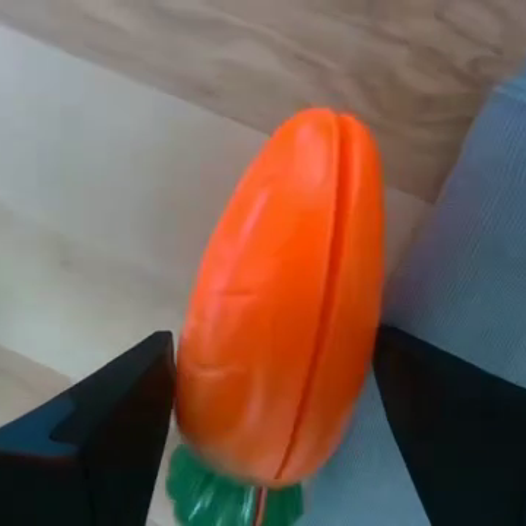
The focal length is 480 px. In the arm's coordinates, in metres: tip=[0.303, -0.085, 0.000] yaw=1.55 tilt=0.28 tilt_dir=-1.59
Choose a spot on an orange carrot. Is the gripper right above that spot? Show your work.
Orange carrot: pixel (281, 298)
Going straight down, the gripper lands at: (272, 350)
Offset right in the image ≈ 0.006 m
Offset up in the image ≈ 0.023 m
Image right, in the arm's axes = (cos(yaw), sin(yaw)) = (cos(1.55), sin(1.55)) = (0.021, 1.000)
Image up, in the arm's axes = (-sin(yaw), cos(yaw)) = (-1.000, 0.021)
Move = offset right · image right + offset up · image up = 0.006 · (0.021, 1.000) + 0.023 · (-1.000, 0.021) = (-0.023, 0.006) m
Target = tip + move = (0.303, -0.085) + (-0.023, 0.006) = (0.280, -0.079) m
Length of the move = √((-0.023)² + 0.006²) = 0.024 m
Lined up (within 0.02 m)? 0.024 ≥ 0.02, so no
